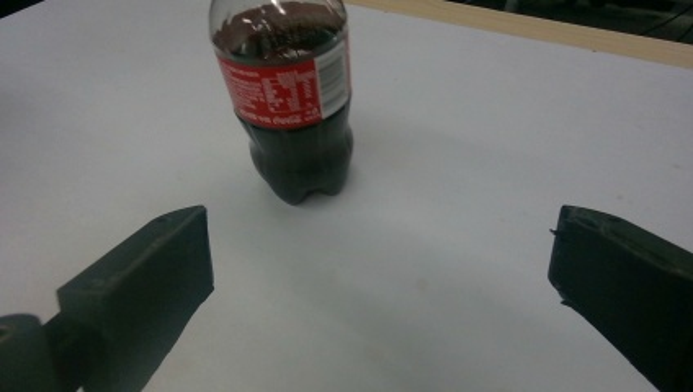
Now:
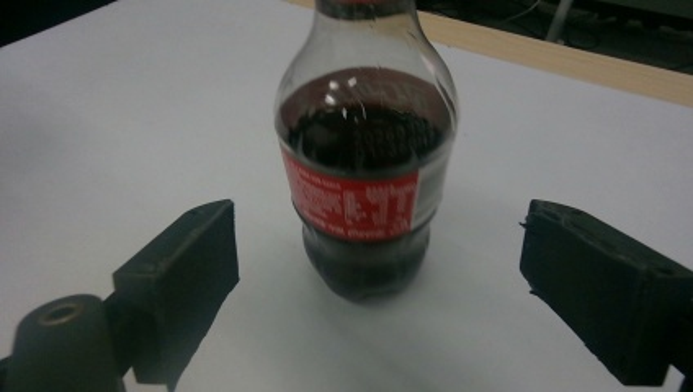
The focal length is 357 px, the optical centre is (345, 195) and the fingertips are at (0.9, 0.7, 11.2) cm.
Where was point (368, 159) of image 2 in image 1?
[272, 47]
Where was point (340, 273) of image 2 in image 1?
[280, 175]
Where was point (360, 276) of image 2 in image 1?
[294, 174]
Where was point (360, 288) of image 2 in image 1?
[297, 187]
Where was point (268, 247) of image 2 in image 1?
[226, 173]
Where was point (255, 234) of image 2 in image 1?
[215, 165]
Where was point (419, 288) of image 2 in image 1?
[353, 192]
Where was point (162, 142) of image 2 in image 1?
[131, 103]
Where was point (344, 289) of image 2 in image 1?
[286, 192]
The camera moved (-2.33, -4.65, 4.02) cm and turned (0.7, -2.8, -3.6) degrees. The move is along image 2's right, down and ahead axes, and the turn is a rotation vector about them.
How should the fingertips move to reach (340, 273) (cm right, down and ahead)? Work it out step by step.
Same point in image 1: (280, 175)
Lens distortion: small
Corrected for the turn = (280, 175) rotated by (-0.7, 2.8, 3.6) degrees = (299, 176)
Disparity in y = 176 - 273 = -97 px
Pixels from centre = 176 - 195 = -19 px
Depth = (focal length * move down - pixels from centre * move ahead) / disparity = (357 * (-4.65) - (-19) * 4.02) / (-97) = (-1660.05 - (-76.38)) / (-97) = -1583.67 / (-97) = 16.3 cm
Right of the camera = (x - centre x) * depth / focal length = (340 - 345) * 16.3 / 357 = -0.2 cm
Down from the camera = (y - centre y) * depth / focal length = (273 - 195) * 16.3 / 357 = 3.6 cm
Offset = (right, down, depth) - fingertips = (-0.2, 3.6, 16.3) - (0.9, 0.7, 11.2) = (-1.1, 2.9, 5.1) cm
Would the fingertips close on that exact spot? no
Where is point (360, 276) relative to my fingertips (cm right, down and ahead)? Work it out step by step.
Same point in image 1: (294, 174)
Lens distortion: small
Corrected for the turn = (294, 174) rotated by (-0.7, 2.8, 3.6) degrees = (313, 176)
Disparity in y = 176 - 276 = -100 px
Pixels from centre = 176 - 195 = -19 px
Depth = (focal length * move down - pixels from centre * move ahead) / disparity = (357 * (-4.65) - (-19) * 4.02) / (-100) = (-1660.05 - (-76.38)) / (-100) = -1583.67 / (-100) = 15.8 cm
Right of the camera = (x - centre x) * depth / focal length = (360 - 345) * 15.8 / 357 = 0.7 cm
Down from the camera = (y - centre y) * depth / focal length = (276 - 195) * 15.8 / 357 = 3.6 cm
Offset = (right, down, depth) - fingertips = (0.7, 3.6, 15.8) - (0.9, 0.7, 11.2) = (-0.2, 2.9, 4.6) cm
Would the fingertips close on that exact spot? no
